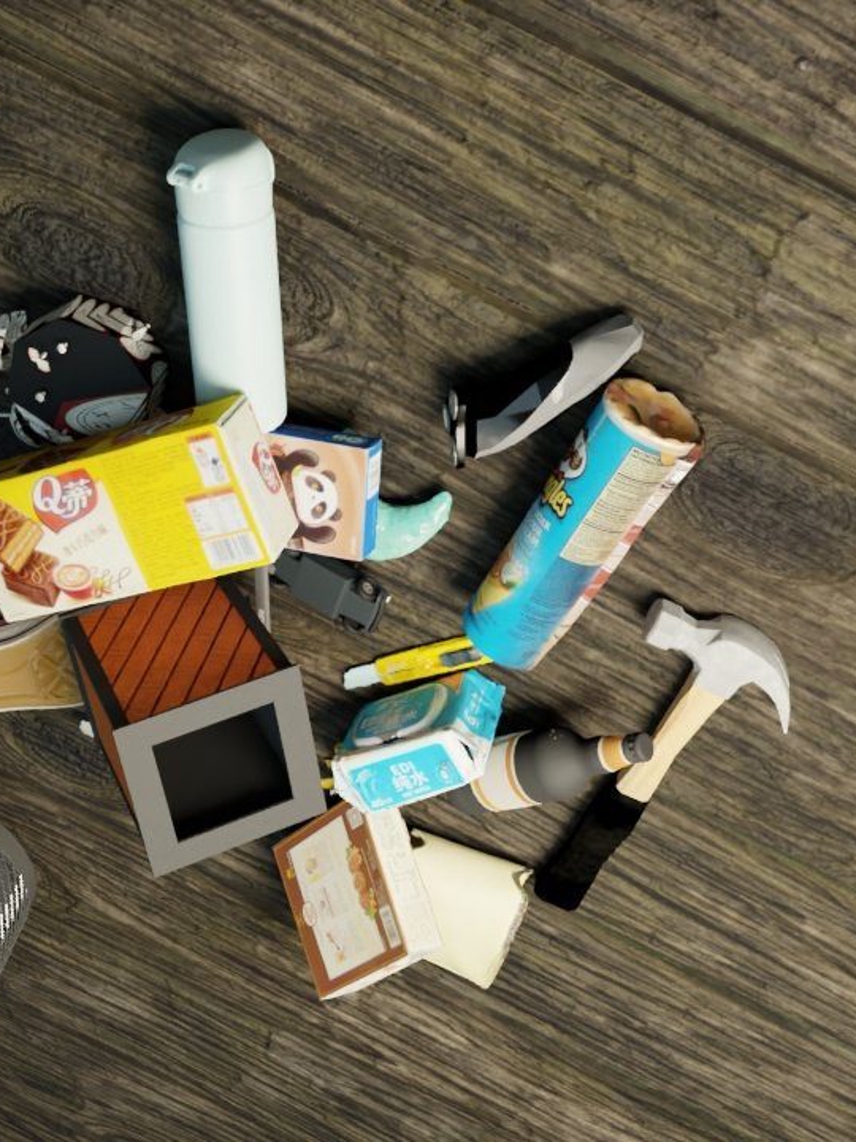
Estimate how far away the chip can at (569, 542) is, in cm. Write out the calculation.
Edge pixels: (671, 393), (497, 665)
Physical size parallel to the image plane ≈ 23.0 cm
Size in pixels = √((671 - 497)² + (665 - 393)²) = 323 px
Focal length ≈ 1450 px
Depth = focal length · physical size / size in pixels = 1450 · 23.0 / 323 = 103.3 cm
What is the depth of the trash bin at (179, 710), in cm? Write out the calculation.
Edge pixels: (154, 591), (250, 842)
Physical size parallel to the image plane ≈ 20.8 cm
Size in pixels = √((250 - 154)² + (842 - 591)²) = 269 px
Depth = focal length · physical size / size in pixels = 1450 · 20.8 / 269 = 112.1 cm
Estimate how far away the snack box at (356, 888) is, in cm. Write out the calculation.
Edge pixels: (330, 807), (383, 978)
Physical size parallel to the image plane ≈ 15.4 cm
Size in pixels = √((383 - 330)² + (978 - 807)²) = 179 px
Depth = focal length · physical size / size in pixels = 1450 · 15.4 / 179 = 124.7 cm
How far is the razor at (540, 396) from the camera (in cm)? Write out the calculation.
Edge pixels: (445, 431), (643, 340)
Physical size parallel to the image plane ≈ 14.9 cm
Size in pixels = √((643 - 445)² + (431 - 340)²) = 218 px
Depth = focal length · physical size / size in pixels = 1450 · 14.9 / 218 = 99.1 cm
